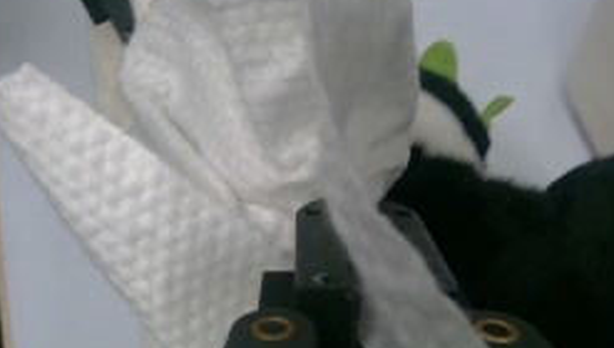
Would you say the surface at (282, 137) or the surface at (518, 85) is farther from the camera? surface at (518, 85)
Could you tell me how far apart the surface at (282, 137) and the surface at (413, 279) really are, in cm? 5.4
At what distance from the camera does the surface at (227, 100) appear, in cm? 13.1
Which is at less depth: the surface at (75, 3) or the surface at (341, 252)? surface at (341, 252)
